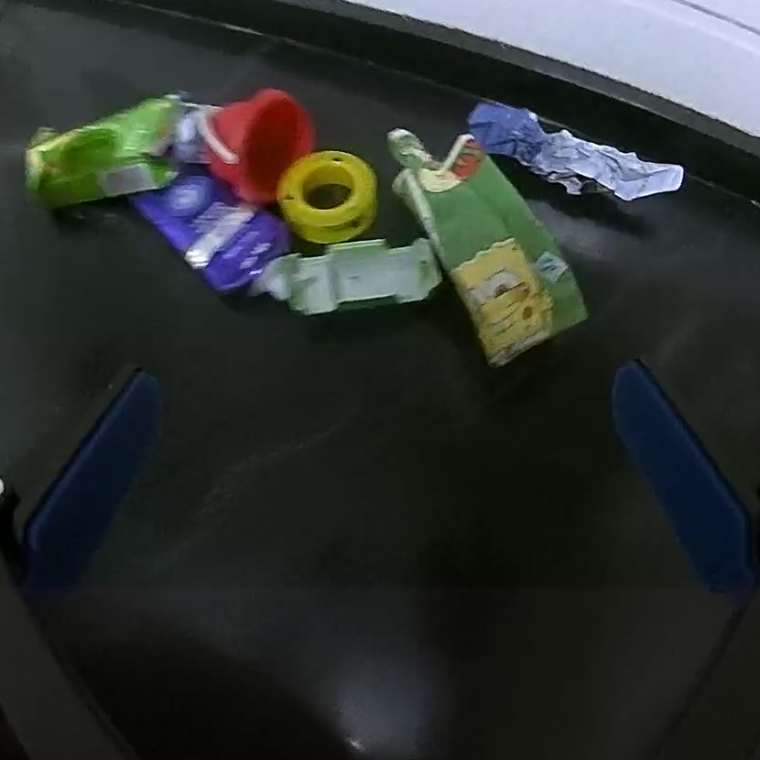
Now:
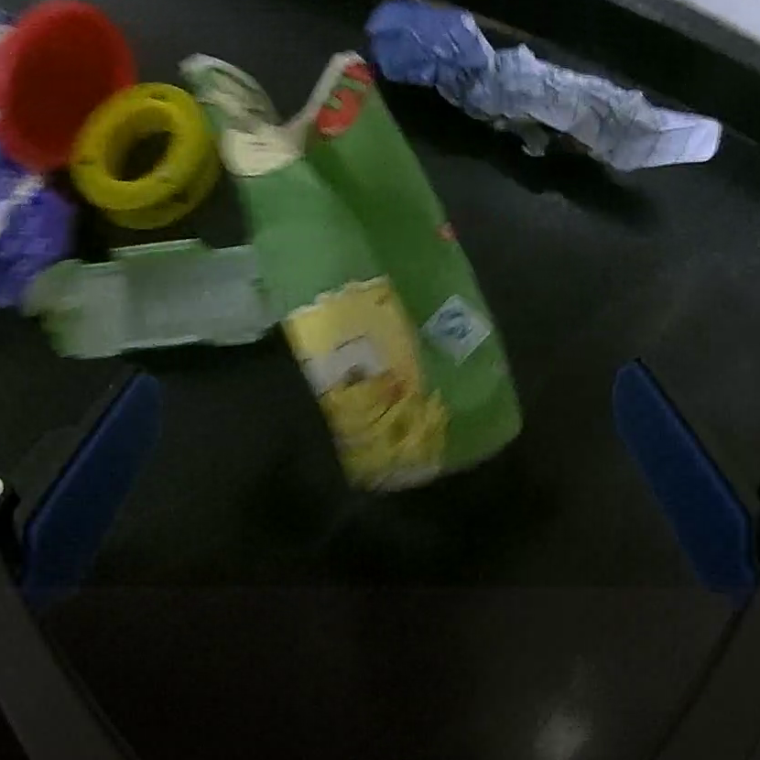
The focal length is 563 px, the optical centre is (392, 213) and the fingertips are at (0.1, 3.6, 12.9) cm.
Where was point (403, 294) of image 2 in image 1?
[523, 248]
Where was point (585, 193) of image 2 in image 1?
[604, 218]
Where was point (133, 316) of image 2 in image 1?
[344, 285]
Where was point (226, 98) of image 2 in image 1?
[418, 151]
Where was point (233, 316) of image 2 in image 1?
[408, 284]
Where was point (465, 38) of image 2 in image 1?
[531, 125]
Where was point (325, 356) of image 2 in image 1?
[481, 285]
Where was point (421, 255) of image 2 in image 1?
[527, 233]
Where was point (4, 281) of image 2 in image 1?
[233, 272]
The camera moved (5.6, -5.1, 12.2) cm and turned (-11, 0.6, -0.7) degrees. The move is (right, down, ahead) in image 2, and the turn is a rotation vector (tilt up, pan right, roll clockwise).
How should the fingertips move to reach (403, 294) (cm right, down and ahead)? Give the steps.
In image 1: (523, 248)
Lens distortion: small
Corrected for the turn = (523, 248) rotated by (11, -0.6, 0.7) degrees = (518, 141)
Parallax in y = 141 - 294 = -153 px
Pixels from centre = 141 - 213 = -72 px
Depth = (focal length * move down - pixels from centre * move ahead) / parallax = (563 * (-5.1) - (-72) * 12.2) / (-153) = (-2871.3 - (-878.4)) / (-153) = -1992.9 / (-153) = 13.0 cm
Right of the camera = (x - centre x) * depth / focal length = (403 - 392) * 13.0 / 563 = 0.3 cm
Down from the camera = (y - centre y) * depth / focal length = (294 - 213) * 13.0 / 563 = 1.9 cm
Offset = (right, down, depth) - fingertips = (0.3, 1.9, 13.0) - (0.1, 3.6, 12.9) = (0.2, -1.7, 0.1) cm
Between the fingers? maybe
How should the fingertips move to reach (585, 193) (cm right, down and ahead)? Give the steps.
In image 1: (604, 218)
Lens distortion: small
Corrected for the turn = (604, 218) rotated by (11, -0.6, 0.7) degrees = (601, 112)
Parallax in y = 112 - 193 = -81 px
Pixels from centre = 112 - 213 = -101 px
Depth = (focal length * move down - pixels from centre * move ahead) / parallax = (563 * (-5.1) - (-101) * 12.2) / (-81) = (-2871.3 - (-1232.2)) / (-81) = -1639.1 / (-81) = 20.2 cm
Right of the camera ≈ 7.2 cm
Down from the camera ≈ -0.8 cm
Offset = (right, down, depth) - fingertips = (7.2, -0.8, 20.2) - (0.1, 3.6, 12.9) = (7.1, -4.4, 7.3) cm
Between the fingers? no
